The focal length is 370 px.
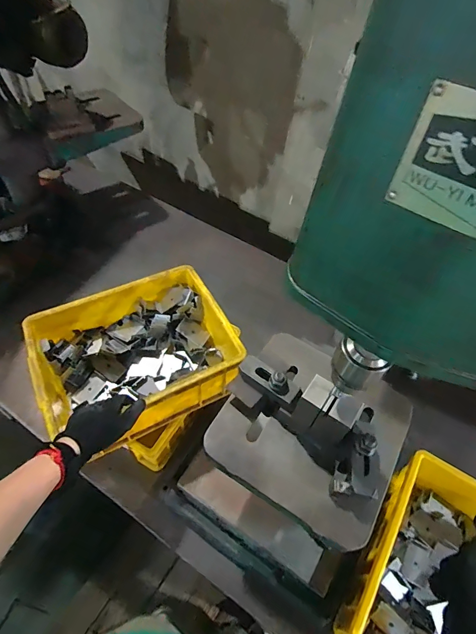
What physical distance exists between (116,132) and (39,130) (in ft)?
0.683

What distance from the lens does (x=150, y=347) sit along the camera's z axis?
75.3 centimetres

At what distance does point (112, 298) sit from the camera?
711 mm

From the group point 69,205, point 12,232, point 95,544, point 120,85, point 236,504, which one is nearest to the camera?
point 236,504

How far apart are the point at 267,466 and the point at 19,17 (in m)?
1.010

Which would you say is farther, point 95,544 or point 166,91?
point 166,91

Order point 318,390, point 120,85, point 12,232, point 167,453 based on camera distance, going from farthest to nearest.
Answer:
1. point 120,85
2. point 12,232
3. point 167,453
4. point 318,390

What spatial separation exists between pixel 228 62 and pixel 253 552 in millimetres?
1433

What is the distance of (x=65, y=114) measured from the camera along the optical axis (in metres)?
0.922

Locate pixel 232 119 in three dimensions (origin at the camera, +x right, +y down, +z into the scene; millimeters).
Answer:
(-22, -767, 1432)

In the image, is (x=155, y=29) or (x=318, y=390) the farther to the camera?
(x=155, y=29)

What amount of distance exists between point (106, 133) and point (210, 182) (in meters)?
0.634

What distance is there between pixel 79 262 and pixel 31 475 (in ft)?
2.363

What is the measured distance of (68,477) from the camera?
46.7cm

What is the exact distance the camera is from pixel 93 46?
131.1cm

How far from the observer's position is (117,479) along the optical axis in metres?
0.729

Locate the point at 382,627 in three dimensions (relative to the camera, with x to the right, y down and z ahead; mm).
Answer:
(222, 478, 567)

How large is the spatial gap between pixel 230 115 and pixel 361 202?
142.9 cm

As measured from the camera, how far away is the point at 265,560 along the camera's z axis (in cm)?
63.3

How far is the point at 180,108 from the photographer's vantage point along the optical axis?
1464 millimetres

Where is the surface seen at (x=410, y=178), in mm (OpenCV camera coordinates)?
(76, -62, 163)

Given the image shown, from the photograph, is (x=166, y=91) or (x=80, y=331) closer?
(x=80, y=331)

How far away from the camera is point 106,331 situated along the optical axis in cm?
73.8
